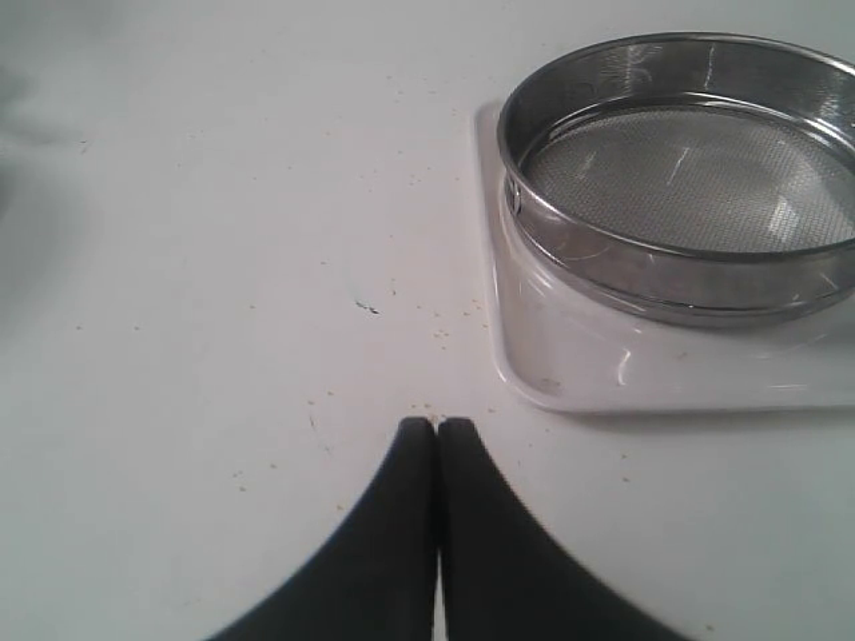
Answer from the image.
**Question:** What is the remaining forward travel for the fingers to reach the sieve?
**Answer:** 29.2 cm

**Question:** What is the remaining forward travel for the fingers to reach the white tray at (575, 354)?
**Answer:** 16.9 cm

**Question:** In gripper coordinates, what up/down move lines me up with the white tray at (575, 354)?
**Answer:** down by 6.0 cm

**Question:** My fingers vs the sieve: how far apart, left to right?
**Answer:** right by 15.0 cm

